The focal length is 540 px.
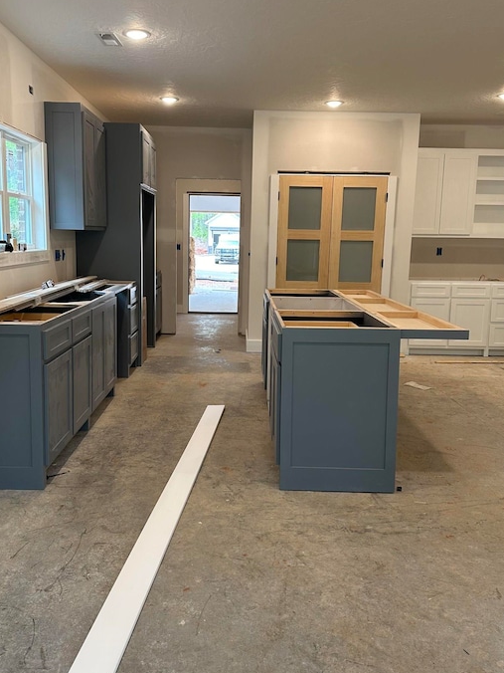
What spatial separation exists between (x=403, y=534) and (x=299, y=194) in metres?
4.50

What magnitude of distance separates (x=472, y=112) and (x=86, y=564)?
20.1 ft

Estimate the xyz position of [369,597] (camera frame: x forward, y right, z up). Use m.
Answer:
(2.22, 0.47, -1.05)

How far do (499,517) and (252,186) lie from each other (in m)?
4.57

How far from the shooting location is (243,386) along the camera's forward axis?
17.0 ft

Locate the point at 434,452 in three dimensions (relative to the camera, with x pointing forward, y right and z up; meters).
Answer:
(3.76, 1.25, -0.79)

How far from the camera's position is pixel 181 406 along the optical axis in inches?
178

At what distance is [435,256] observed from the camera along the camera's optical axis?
7.23m

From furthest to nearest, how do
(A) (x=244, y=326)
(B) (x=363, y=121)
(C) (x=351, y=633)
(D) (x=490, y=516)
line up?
(A) (x=244, y=326) > (B) (x=363, y=121) > (D) (x=490, y=516) > (C) (x=351, y=633)

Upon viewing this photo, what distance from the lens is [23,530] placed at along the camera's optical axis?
261cm

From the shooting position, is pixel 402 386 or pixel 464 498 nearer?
pixel 464 498

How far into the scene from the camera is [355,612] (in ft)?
6.98

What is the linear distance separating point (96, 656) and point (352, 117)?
19.6ft

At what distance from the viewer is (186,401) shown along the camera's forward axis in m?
4.67

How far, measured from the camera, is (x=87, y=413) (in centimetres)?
385

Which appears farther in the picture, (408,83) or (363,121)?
(363,121)

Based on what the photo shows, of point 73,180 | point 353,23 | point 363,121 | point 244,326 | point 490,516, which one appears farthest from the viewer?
point 244,326

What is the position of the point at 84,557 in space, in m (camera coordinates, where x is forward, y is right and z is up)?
(2.41, -0.75, -0.98)

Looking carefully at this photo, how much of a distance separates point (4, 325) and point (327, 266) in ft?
14.2

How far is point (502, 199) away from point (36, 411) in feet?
20.3

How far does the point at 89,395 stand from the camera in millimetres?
3904

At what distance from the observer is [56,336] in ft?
10.3
